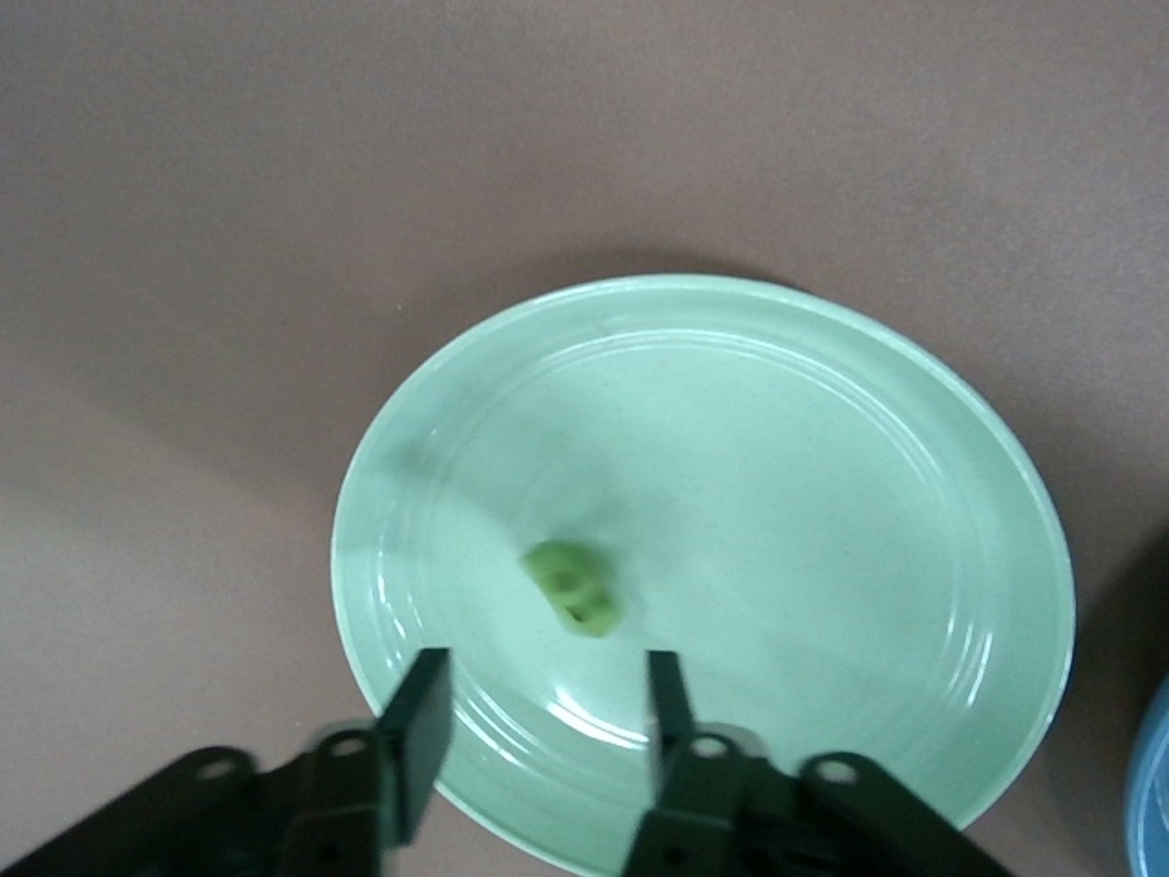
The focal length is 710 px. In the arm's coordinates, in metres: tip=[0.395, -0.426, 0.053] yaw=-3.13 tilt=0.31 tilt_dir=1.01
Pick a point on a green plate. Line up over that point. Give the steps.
Green plate: at (813, 516)
Going straight down, the gripper lands at: (583, 602)
Error right in the picture ≈ 0.064 m
Error up in the picture ≈ 0.029 m
Picture right, in the arm's axes = (cos(yaw), sin(yaw)) = (cos(-3.13), sin(-3.13)) = (-1.000, -0.012)
Picture up, in the arm's axes = (-sin(yaw), cos(yaw)) = (0.012, -1.000)
Move = error right × picture right + error up × picture up = 0.064 × (-1.000, -0.012) + 0.029 × (0.012, -1.000) = (-0.064, -0.030) m
New position = tip + move = (0.395, -0.426) + (-0.064, -0.030) = (0.331, -0.456) m
Distance to move = √((-0.064)² + (-0.030)²) = 0.071 m
Lined up before moving (within 0.02 m)? 0.071 ≥ 0.02, so no
